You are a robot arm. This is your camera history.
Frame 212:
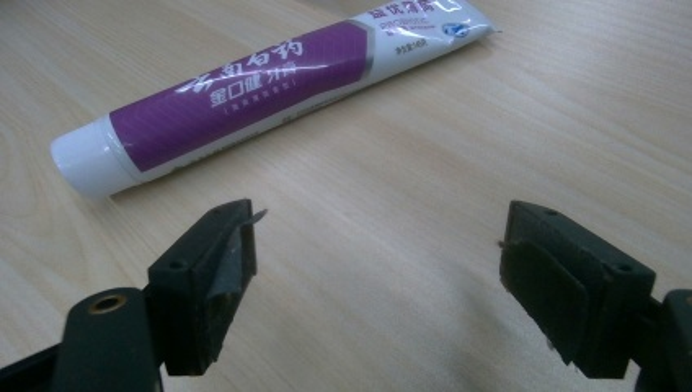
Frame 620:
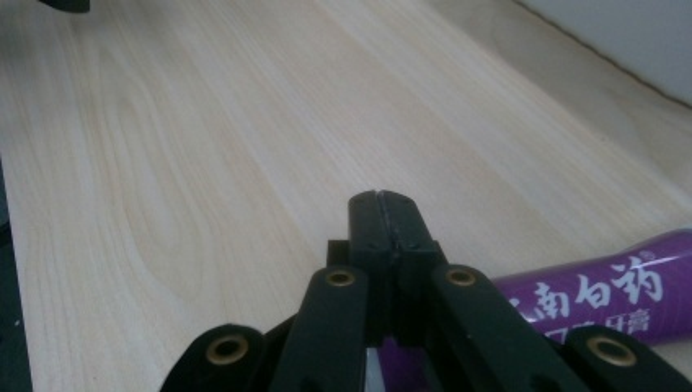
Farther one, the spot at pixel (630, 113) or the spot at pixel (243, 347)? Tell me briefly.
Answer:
That's the spot at pixel (630, 113).
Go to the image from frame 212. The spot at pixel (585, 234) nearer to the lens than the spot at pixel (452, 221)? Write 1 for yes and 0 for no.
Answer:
1
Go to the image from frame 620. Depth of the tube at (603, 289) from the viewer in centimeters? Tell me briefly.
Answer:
Close to 9.5 cm.
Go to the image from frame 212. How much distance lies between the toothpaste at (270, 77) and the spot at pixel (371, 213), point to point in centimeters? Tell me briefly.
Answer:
Roughly 6.8 cm.
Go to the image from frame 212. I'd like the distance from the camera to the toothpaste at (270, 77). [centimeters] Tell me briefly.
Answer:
That's 14.2 cm.
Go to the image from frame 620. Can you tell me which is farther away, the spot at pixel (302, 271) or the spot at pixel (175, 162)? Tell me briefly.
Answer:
The spot at pixel (175, 162) is farther.
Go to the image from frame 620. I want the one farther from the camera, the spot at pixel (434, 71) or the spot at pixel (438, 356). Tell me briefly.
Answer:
I'd go with the spot at pixel (434, 71).
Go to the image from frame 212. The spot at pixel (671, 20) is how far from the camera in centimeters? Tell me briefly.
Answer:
Maybe 17.6 cm.
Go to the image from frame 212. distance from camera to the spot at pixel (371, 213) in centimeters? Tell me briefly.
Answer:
Looks like 13.8 cm.
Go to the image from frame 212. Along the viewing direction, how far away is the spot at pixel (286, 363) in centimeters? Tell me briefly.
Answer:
Close to 11.4 cm.
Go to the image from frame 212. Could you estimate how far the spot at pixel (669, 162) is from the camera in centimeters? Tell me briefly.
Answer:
Its depth is about 13.7 cm.
